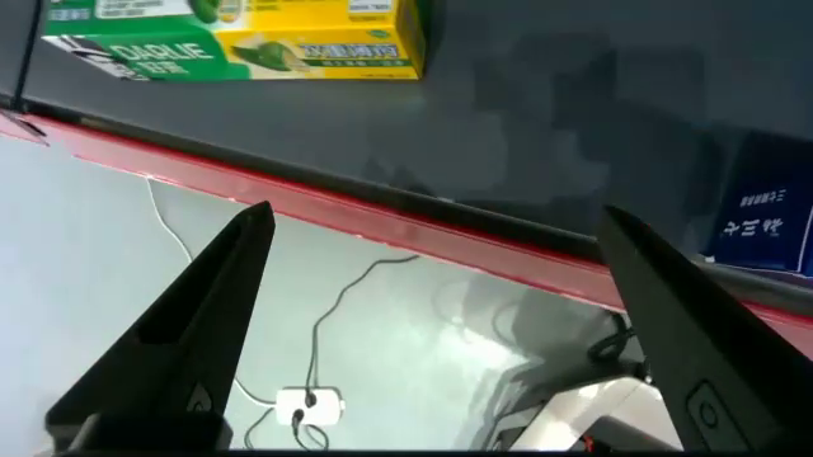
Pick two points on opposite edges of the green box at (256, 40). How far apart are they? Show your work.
Physical size ≈ 18.7 cm
Edges: (47, 40), (424, 40)
Size in the image = 424 − 47 = 377 px
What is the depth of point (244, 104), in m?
0.228
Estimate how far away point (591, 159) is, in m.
0.185
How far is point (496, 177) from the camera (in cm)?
19.4
